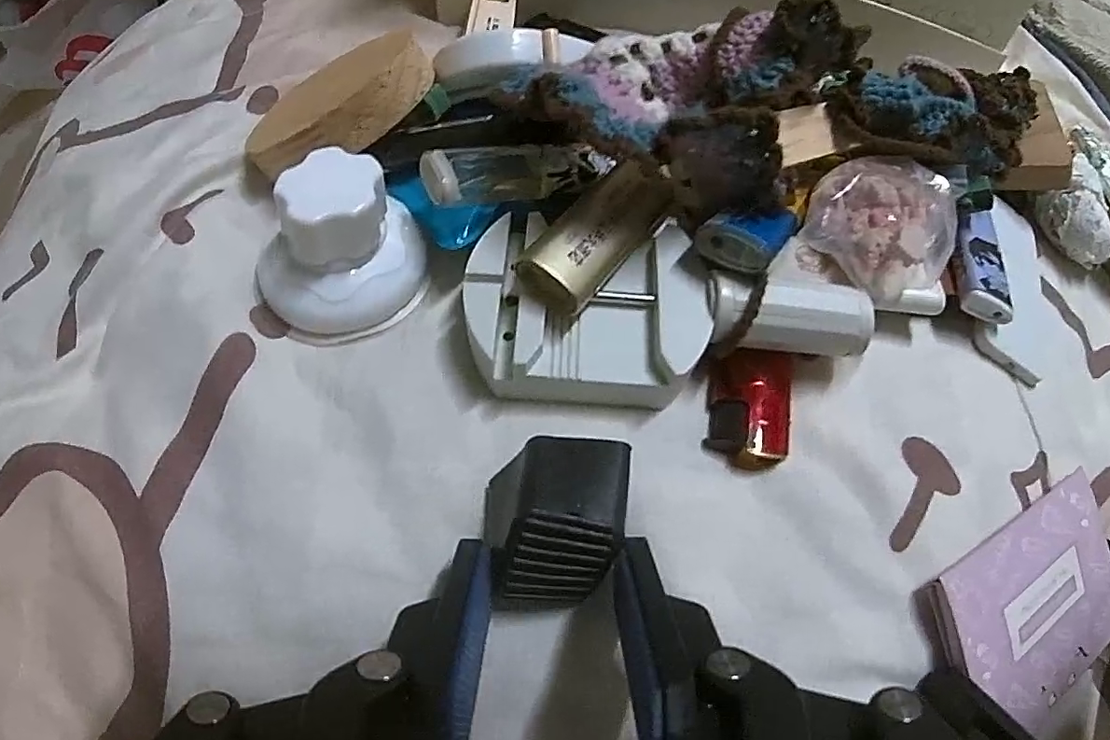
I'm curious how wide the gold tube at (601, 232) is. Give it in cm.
1.9 cm
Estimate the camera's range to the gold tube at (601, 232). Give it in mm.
136 mm
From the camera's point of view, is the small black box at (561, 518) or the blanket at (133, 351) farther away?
the blanket
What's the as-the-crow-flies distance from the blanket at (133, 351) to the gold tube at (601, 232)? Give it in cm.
13.6 cm
